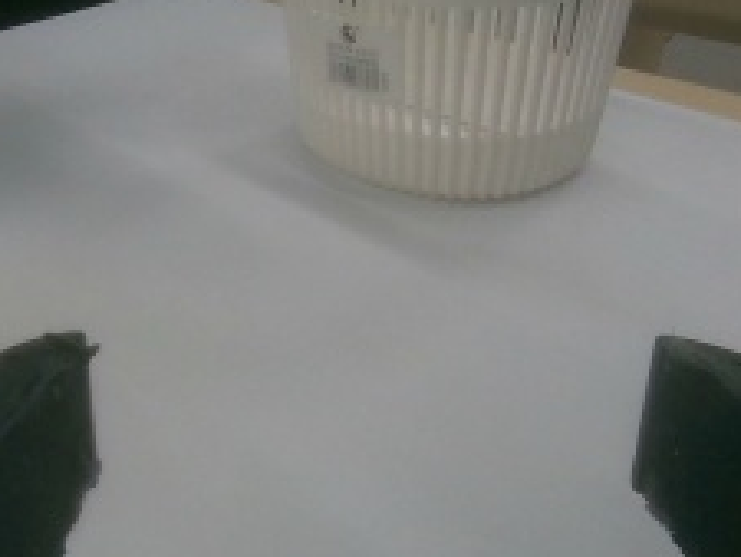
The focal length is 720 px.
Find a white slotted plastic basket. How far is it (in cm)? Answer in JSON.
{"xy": [452, 21], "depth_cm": 26.3}
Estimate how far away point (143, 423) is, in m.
0.218
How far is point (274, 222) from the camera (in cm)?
30.6
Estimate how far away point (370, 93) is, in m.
0.292
